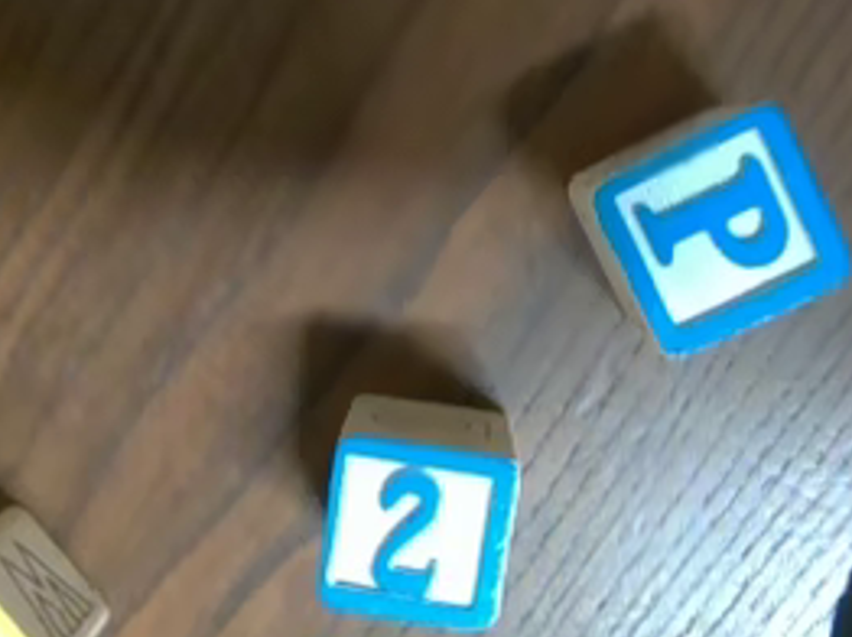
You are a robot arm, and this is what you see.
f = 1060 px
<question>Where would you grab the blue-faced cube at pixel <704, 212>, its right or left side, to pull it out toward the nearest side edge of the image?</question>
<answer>right</answer>
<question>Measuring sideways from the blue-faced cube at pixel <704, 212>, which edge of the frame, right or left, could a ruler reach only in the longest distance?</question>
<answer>left</answer>
